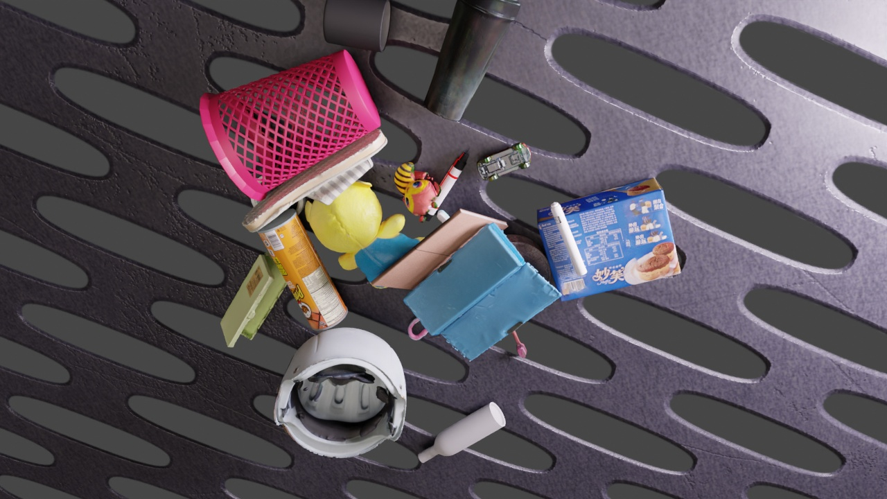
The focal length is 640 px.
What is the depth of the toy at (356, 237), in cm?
110.2
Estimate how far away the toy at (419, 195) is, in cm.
107.3
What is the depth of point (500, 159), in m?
1.032
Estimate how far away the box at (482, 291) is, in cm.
108.0
